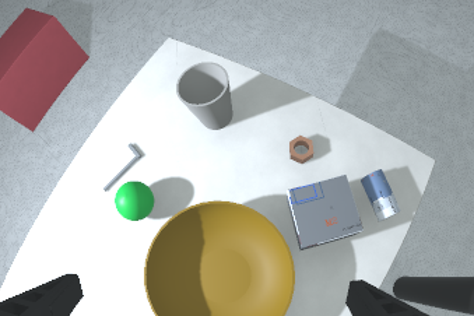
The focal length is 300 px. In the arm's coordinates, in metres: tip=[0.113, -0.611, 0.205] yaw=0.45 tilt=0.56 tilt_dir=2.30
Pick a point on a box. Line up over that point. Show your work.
Box: pixel (323, 211)
Going straight down, the gripper lands at: (264, 276)
Error right in the image ~ 0.075 m
Error up in the image ~ 0.074 m
Image right, in the arm's axes = (cos(yaw), sin(yaw)) = (cos(0.45), sin(0.45)) = (0.900, 0.435)
Image up, in the arm's axes = (-sin(yaw), cos(yaw)) = (-0.435, 0.900)
Move = error right * image right + error up * image up = 0.075 * (0.900, 0.435) + 0.074 * (-0.435, 0.900) = (0.035, 0.099) m
Target = tip + move = (0.113, -0.611) + (0.035, 0.099) = (0.148, -0.512) m
Distance to move = sqrt(0.035**2 + 0.099**2) = 0.105 m
Lined up before moving (within 0.02 m)? 0.105 >= 0.02, so no
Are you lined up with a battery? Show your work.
Battery: pixel (381, 195)
Going straight down, the gripper lands at: (264, 276)
Error right in the image ~ 0.153 m
Error up in the image ~ 0.093 m
Image right, in the arm's axes = (cos(yaw), sin(yaw)) = (cos(0.45), sin(0.45)) = (0.900, 0.435)
Image up, in the arm's axes = (-sin(yaw), cos(yaw)) = (-0.435, 0.900)
Move = error right * image right + error up * image up = 0.153 * (0.900, 0.435) + 0.093 * (-0.435, 0.900) = (0.097, 0.150) m
Target = tip + move = (0.113, -0.611) + (0.097, 0.150) = (0.210, -0.461) m
Distance to move = sqrt(0.097**2 + 0.150**2) = 0.179 m
Lined up (within 0.02 m)? 0.179 >= 0.02, so no
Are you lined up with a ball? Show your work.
Ball: pixel (134, 200)
Going straight down, the gripper lands at: (264, 276)
Error right in the image ~ -0.164 m
Error up in the image ~ 0.093 m
Image right, in the arm's axes = (cos(yaw), sin(yaw)) = (cos(0.45), sin(0.45)) = (0.900, 0.435)
Image up, in the arm's axes = (-sin(yaw), cos(yaw)) = (-0.435, 0.900)
Move = error right * image right + error up * image up = -0.164 * (0.900, 0.435) + 0.093 * (-0.435, 0.900) = (-0.188, 0.012) m
Target = tip + move = (0.113, -0.611) + (-0.188, 0.012) = (-0.075, -0.599) m
Distance to move = sqrt((-0.188)**2 + 0.012**2) = 0.188 m
Lined up (within 0.02 m)? 0.188 >= 0.02, so no
